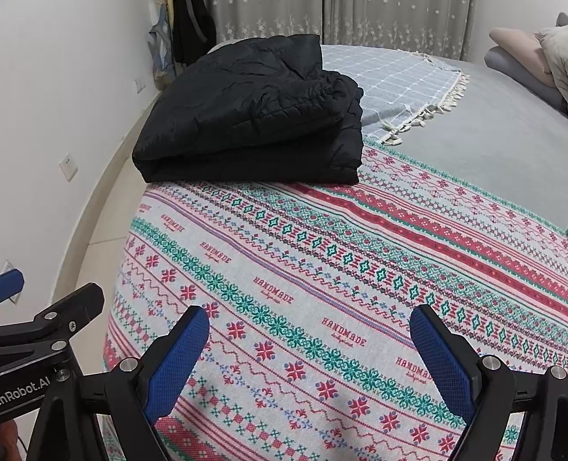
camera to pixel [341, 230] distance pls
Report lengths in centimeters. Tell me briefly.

Pixel [341, 230] is at a depth of 26.6 cm.

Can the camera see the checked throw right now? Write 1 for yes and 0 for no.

1

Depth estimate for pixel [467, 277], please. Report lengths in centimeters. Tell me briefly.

The depth of pixel [467, 277] is 21.7 cm.

